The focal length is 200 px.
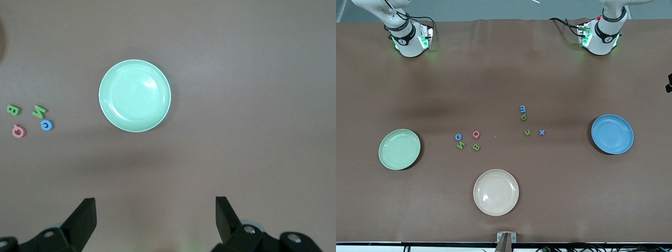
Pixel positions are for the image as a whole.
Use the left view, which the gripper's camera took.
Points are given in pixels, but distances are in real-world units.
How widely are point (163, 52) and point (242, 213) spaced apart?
1.812 feet

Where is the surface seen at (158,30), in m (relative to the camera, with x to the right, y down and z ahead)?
(-0.029, -0.265, 0.556)

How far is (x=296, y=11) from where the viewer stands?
0.552 m

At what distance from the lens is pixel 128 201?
0.632 metres

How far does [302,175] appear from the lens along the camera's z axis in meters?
0.626

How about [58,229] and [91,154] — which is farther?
[91,154]

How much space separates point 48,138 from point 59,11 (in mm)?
358

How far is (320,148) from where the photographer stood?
24.13 inches

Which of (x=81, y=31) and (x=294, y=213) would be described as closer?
(x=81, y=31)

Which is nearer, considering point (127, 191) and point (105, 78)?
point (105, 78)

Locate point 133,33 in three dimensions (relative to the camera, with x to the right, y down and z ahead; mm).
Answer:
(-98, -258, 557)

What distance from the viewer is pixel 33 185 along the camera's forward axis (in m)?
0.621

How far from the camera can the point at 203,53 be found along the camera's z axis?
0.567m

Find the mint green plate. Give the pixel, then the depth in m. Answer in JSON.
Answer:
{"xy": [135, 95], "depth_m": 0.578}

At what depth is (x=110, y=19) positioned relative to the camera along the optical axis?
550mm

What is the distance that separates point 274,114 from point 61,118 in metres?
0.624

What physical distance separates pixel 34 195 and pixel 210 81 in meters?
0.639

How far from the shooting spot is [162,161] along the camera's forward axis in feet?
2.016
